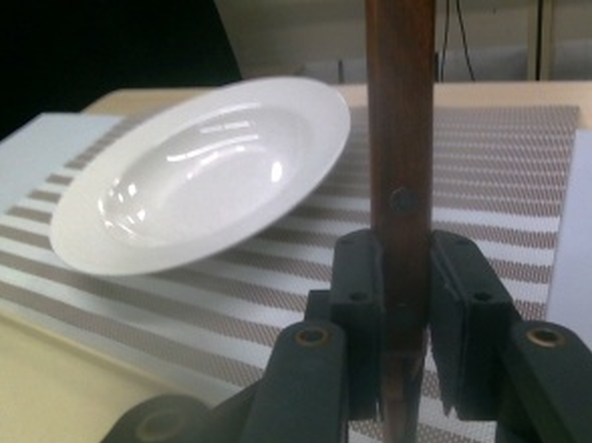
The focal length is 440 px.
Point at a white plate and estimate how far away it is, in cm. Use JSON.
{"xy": [216, 166], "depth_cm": 33.7}
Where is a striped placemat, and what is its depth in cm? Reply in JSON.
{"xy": [188, 321], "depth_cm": 23.8}
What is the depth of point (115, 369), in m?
0.217
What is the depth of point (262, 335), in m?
0.218
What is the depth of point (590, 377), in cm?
6.0
